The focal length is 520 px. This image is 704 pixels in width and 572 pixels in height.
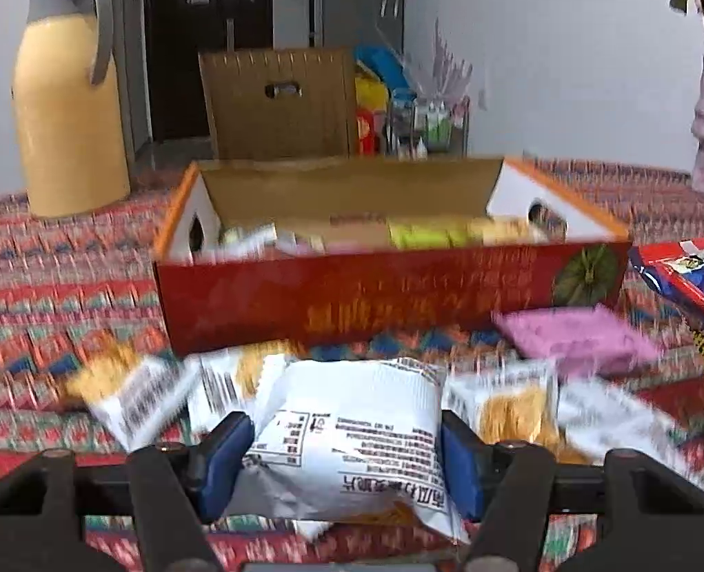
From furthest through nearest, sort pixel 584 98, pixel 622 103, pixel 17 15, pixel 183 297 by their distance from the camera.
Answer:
pixel 17 15 → pixel 584 98 → pixel 622 103 → pixel 183 297

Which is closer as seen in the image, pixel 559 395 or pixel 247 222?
pixel 559 395

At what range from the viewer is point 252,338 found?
0.317m

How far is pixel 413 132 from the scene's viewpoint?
209.9 cm

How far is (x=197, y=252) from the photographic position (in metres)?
0.387

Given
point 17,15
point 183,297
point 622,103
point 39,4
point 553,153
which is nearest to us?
point 183,297

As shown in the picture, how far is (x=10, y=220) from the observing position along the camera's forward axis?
0.562 meters

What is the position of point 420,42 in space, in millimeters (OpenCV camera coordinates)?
(385, -1352, 2621)

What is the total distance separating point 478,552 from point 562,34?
1621 mm

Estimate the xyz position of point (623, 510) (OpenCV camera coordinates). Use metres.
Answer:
(0.045, 0.037, 0.071)

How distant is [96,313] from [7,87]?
2.684 m

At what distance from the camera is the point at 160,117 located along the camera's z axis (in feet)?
14.674

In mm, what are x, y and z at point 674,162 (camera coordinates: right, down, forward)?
(727, -281, 974)

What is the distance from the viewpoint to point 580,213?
0.397 metres

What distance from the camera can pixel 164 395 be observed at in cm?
25.9

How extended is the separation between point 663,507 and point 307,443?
0.084m

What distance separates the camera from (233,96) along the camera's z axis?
114.8cm

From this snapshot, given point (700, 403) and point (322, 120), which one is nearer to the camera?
point (700, 403)

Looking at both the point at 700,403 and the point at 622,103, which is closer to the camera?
the point at 700,403

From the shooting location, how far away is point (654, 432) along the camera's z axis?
0.704 ft

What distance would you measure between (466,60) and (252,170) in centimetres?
189.7

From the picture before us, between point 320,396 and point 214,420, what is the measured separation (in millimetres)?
133

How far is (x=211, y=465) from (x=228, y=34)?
16.126ft
